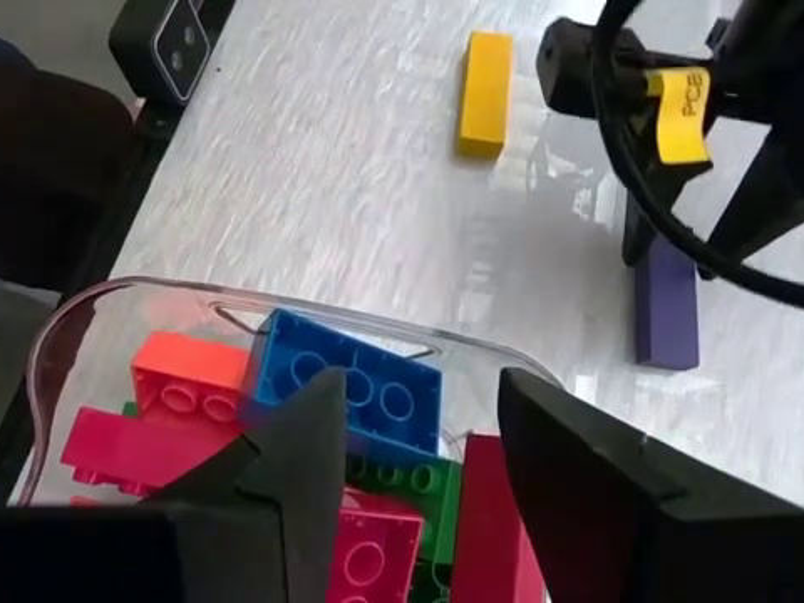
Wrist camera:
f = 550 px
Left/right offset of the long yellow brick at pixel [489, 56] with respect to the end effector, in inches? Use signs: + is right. +2.5
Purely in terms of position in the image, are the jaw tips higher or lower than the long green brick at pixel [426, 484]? higher
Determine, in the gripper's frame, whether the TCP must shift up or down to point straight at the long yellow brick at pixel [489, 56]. up
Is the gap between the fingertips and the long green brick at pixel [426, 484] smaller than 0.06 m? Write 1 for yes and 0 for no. 0
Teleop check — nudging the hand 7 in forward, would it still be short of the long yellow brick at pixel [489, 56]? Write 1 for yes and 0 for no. 1
